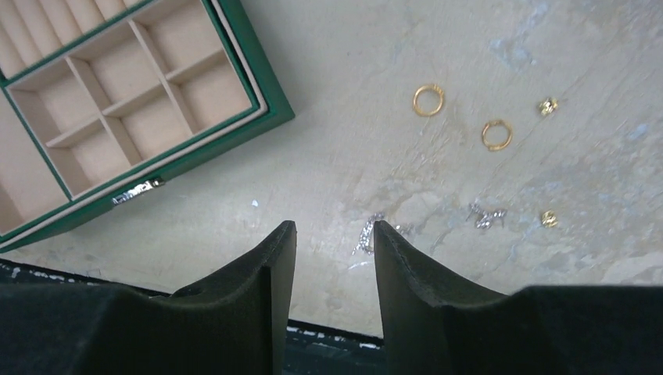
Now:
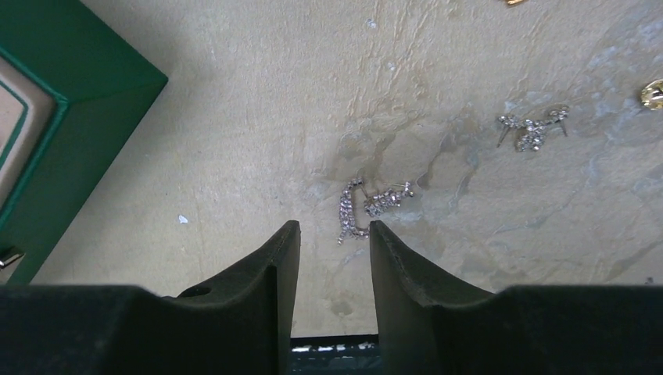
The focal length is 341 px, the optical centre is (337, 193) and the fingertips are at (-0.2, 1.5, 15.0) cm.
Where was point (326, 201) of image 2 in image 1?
[356, 221]
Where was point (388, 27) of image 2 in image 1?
[428, 137]
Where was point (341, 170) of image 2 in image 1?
[373, 205]
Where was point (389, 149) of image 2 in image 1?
[406, 202]
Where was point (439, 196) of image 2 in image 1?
[424, 241]
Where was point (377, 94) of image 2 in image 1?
[410, 169]
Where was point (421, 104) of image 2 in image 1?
[432, 183]
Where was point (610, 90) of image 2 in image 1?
[528, 209]
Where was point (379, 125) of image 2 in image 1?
[405, 186]
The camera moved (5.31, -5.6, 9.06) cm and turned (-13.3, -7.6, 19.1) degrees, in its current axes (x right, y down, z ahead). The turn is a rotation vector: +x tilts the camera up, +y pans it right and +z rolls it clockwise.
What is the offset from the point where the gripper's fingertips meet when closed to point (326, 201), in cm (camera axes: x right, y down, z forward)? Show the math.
Match in image 1: (356, 221)
Lens distortion: small
Corrected for the turn = (356, 221) rotated by (13.3, 7.6, -19.1) degrees = (397, 127)
Disparity in y = 127 - 201 = -74 px
Pixels from centre = 127 - 193 = -66 px
Depth = (focal length * move down - pixels from centre * move ahead) / disparity = (341 * (-5.6) - (-66) * 9.06) / (-74) = (-1909.6 - (-597.96)) / (-74) = -1311.64 / (-74) = 17.7 cm
Right of the camera = (x - centre x) * depth / focal length = (326 - 337) * 17.7 / 341 = -0.6 cm
Down from the camera = (y - centre y) * depth / focal length = (201 - 193) * 17.7 / 341 = 0.4 cm
Offset = (right, down, depth) - fingertips = (-0.6, 0.4, 17.7) - (-0.2, 1.5, 15.0) = (-0.4, -1.1, 2.7) cm
If I closed now, would that point be between the fingertips? no
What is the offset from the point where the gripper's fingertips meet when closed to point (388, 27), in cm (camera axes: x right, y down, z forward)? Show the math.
Match in image 1: (428, 137)
Lens distortion: small
Corrected for the turn = (428, 137) rotated by (13.3, 7.6, -19.1) degrees = (447, 8)
Disparity in x = 447 - 388 = 59 px
Pixels from centre = 447 - 337 = 110 px
Depth = (focal length * move right - pixels from centre * move ahead) / disparity = (341 * 5.31 - 110 * 9.06) / 59 = (1810.71 - 996.6) / 59 = 814.11 / 59 = 13.8 cm
Right of the camera = (x - centre x) * depth / focal length = (388 - 337) * 13.8 / 341 = 2.1 cm
Down from the camera = (y - centre y) * depth / focal length = (27 - 193) * 13.8 / 341 = -6.7 cm
Offset = (right, down, depth) - fingertips = (2.1, -6.7, 13.8) - (-0.2, 1.5, 15.0) = (2.3, -8.2, -1.2) cm
If I closed now, would that point be between the fingertips? no
